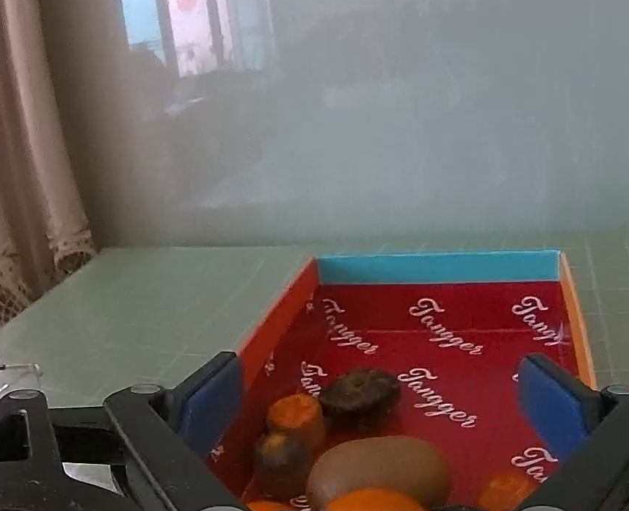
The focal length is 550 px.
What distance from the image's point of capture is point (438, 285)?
35.5 centimetres

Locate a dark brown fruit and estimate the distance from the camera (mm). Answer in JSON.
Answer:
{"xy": [360, 391], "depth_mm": 282}

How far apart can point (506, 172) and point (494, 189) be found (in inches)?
0.82

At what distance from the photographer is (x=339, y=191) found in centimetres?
56.9

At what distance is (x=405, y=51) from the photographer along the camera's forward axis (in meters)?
0.49

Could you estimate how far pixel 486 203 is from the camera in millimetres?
516

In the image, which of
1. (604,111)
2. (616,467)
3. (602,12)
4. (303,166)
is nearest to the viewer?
(616,467)

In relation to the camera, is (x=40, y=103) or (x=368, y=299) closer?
(x=368, y=299)

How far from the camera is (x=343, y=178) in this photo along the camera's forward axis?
562 millimetres

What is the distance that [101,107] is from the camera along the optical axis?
2.106 feet

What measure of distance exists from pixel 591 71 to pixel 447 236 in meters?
0.22

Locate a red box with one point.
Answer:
(571, 313)

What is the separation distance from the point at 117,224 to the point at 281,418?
509 millimetres

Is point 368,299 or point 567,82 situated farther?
point 567,82

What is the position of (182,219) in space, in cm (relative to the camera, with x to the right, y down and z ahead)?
(-16.3, -4.2, 66.0)

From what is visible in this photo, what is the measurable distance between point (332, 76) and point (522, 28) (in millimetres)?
190

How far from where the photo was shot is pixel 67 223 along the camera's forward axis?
25.65 inches

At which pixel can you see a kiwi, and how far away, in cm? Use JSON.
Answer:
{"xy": [380, 468], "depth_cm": 20.3}

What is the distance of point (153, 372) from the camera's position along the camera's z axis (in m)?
0.38

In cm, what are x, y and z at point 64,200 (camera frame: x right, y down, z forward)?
(-31.8, -6.6, 64.3)
